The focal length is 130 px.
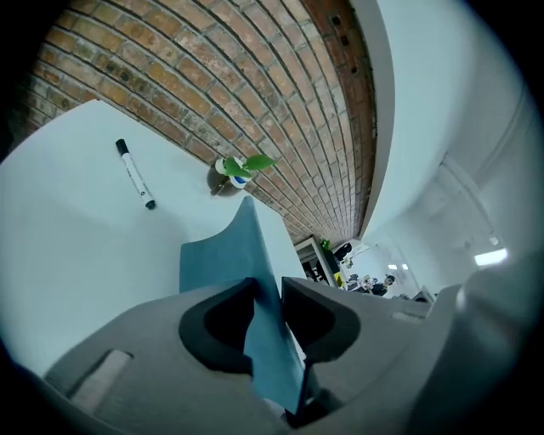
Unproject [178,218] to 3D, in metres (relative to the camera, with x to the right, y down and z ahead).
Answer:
(-0.152, 0.006, 0.192)

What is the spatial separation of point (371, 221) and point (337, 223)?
0.564 meters

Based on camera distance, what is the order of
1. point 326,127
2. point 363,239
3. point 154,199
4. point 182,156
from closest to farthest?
1. point 154,199
2. point 182,156
3. point 326,127
4. point 363,239

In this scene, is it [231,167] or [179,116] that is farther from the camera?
[179,116]

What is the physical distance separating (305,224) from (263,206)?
2.335 feet

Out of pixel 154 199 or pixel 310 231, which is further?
pixel 310 231

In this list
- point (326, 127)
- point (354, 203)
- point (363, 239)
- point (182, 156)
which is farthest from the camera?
point (363, 239)

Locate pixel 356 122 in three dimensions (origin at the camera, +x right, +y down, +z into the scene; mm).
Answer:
(414, -437, 458)

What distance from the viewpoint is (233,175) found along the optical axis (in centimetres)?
22.2

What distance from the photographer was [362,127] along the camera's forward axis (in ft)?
1.577

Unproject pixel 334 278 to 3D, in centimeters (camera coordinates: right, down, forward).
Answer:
(67.1, 64.5, 115.1)

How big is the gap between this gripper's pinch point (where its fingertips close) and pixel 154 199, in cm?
21.4

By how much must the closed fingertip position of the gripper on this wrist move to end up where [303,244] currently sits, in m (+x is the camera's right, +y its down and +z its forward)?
(0.400, 0.294, 1.370)

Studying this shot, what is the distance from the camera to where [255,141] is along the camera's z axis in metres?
0.440

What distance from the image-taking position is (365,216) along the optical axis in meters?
1.433

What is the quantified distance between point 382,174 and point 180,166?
104.2 centimetres

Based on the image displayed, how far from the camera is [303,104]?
0.367 m

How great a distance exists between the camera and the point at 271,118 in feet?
1.265

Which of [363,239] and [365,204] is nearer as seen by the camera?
[365,204]

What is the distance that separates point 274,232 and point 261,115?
0.432m

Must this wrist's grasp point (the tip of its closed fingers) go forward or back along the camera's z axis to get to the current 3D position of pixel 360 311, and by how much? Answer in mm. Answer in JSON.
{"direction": "back", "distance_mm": 62}

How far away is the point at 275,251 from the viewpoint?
1.395ft

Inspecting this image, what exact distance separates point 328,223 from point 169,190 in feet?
4.628

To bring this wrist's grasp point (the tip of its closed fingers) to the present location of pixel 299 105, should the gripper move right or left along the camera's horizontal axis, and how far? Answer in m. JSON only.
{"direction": "right", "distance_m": 0.101}

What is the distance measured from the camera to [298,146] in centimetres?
50.6

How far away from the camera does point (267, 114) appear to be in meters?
0.370

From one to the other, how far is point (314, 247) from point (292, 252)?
37.61 inches
